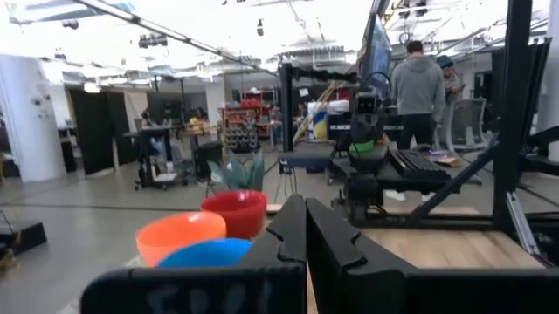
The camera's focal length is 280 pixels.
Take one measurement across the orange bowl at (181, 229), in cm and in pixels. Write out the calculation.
Real size ≈ 12.1 cm
Edge pixels: (138, 250), (220, 216)
Size in the image = √((220 - 138)² + (250 - 216)²) = 89 px
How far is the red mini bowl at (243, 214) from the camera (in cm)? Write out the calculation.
Real size ≈ 11.5 cm
Edge pixels: (200, 208), (264, 216)
Size in the image = √((264 - 200)² + (216 - 208)²) = 64 px
Distance from the camera = focal length · real size / size in the image = 280 · 11.5 / 64 = 50.3 cm
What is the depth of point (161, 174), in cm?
497.6
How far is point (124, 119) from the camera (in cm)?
545.4
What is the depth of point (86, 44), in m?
5.24
